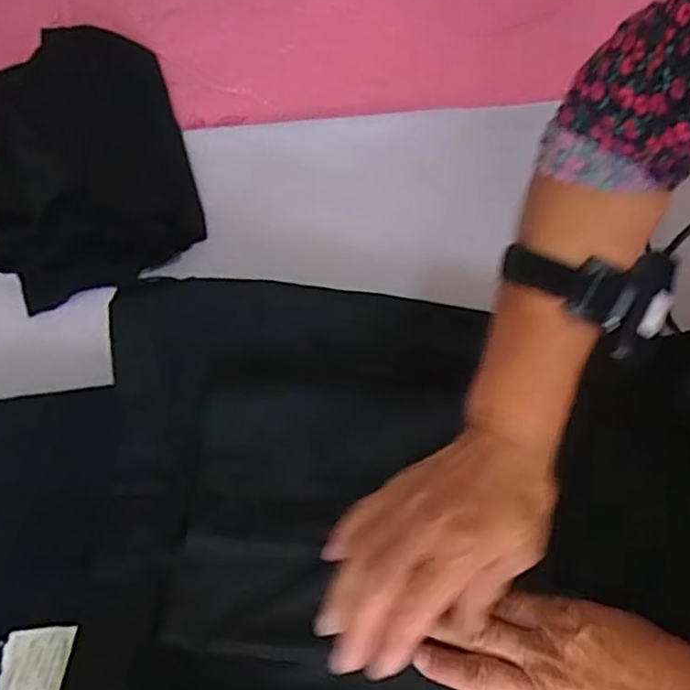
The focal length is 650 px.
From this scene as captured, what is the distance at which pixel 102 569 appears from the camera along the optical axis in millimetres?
459

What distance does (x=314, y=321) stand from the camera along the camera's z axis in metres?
0.51

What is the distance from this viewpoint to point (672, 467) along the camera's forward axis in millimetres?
401

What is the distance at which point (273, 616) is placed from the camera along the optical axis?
0.43 m

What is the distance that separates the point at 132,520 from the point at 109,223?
0.813ft

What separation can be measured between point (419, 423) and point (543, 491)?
135 millimetres

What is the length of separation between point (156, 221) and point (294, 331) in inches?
6.90

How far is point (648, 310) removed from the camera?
0.38m

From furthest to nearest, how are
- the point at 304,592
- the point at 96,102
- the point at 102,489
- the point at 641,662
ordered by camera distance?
the point at 96,102
the point at 102,489
the point at 304,592
the point at 641,662

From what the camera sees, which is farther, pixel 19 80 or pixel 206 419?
pixel 19 80

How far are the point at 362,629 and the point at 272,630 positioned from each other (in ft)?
0.34

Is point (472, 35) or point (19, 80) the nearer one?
point (19, 80)

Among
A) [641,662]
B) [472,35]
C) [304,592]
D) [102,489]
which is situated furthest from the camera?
[472,35]

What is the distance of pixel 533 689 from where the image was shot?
0.35 meters

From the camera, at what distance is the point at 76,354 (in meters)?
0.55

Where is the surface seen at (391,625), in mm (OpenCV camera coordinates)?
(24, 141, 340)

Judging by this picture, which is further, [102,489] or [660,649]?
[102,489]

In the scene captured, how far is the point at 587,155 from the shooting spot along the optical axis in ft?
1.08

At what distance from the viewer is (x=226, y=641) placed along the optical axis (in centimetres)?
43.0

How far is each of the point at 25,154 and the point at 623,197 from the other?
1.601ft

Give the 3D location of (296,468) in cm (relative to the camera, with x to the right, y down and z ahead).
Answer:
(-3.4, 8.8, 48.0)

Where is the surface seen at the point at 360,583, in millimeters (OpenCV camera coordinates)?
(9, 124, 353)

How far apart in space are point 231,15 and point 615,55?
554 mm
